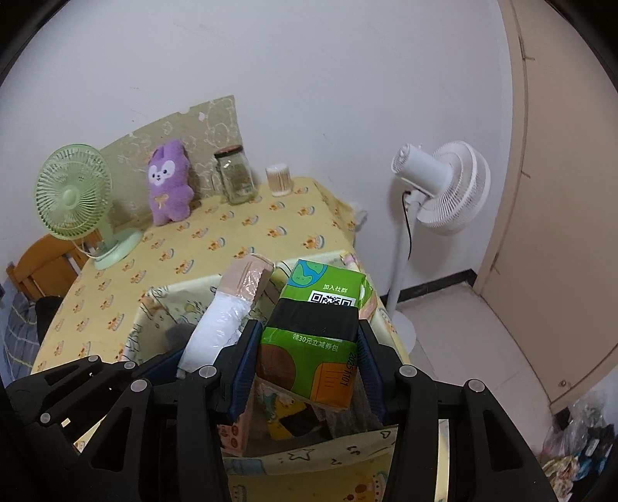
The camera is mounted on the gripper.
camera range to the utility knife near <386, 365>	not in this picture
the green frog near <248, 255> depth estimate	can't see any green frog
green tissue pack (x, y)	<313, 340>
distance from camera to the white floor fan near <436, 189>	549 millimetres
